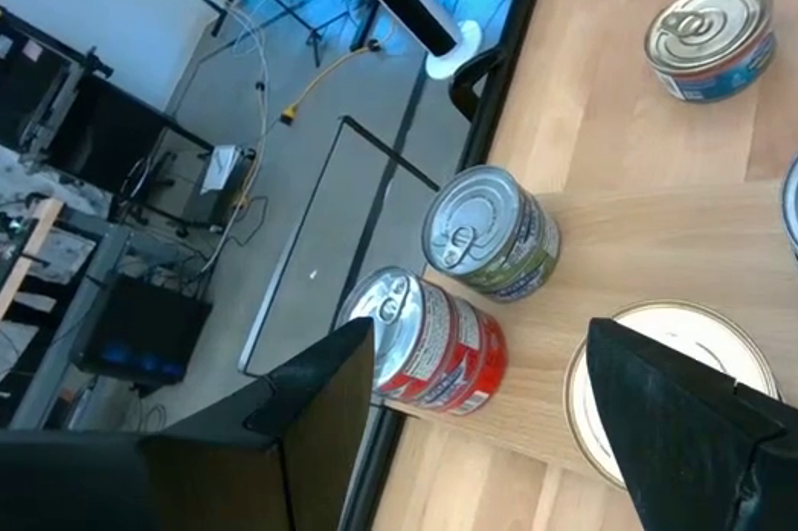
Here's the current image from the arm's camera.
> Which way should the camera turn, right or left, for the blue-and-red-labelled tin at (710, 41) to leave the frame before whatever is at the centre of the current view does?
left
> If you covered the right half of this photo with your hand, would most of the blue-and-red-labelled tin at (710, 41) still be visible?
no
